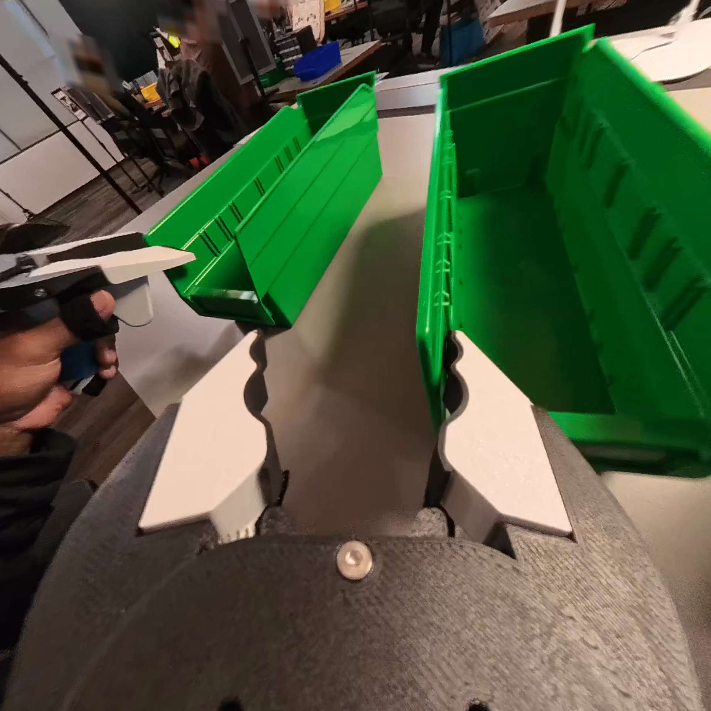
[request] Which has the larger distance to the camera, the point at (462, 539) or the point at (428, 446)?
[reply] point at (428, 446)
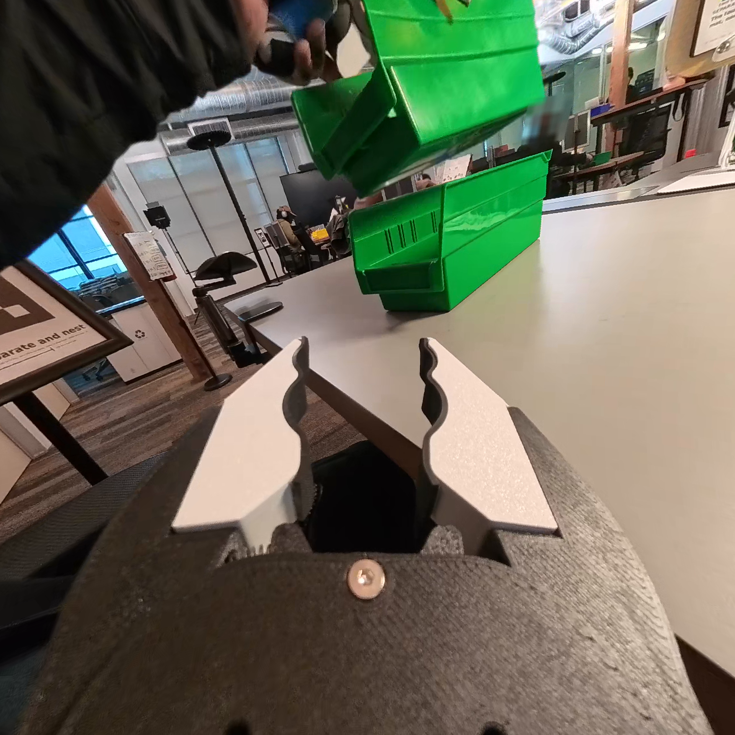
[request] Which has the larger distance to the camera, the point at (626, 123) or the point at (579, 312)?
[reply] point at (626, 123)
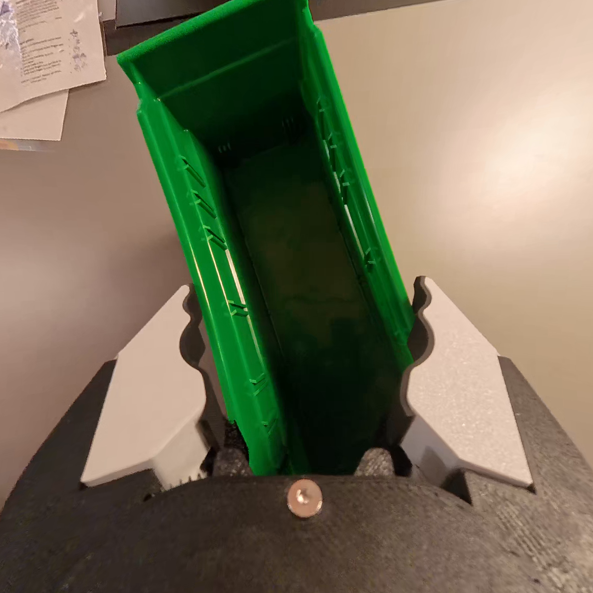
[request] Which has the larger distance to the camera, the point at (570, 54) or the point at (12, 375)?
[reply] point at (12, 375)
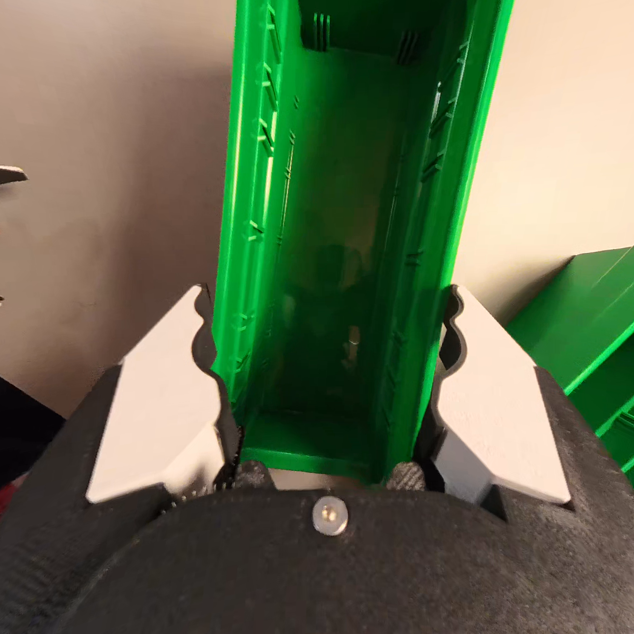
[request] Which has the larger distance to the camera, the point at (104, 359) or the point at (57, 469)?
[reply] point at (104, 359)
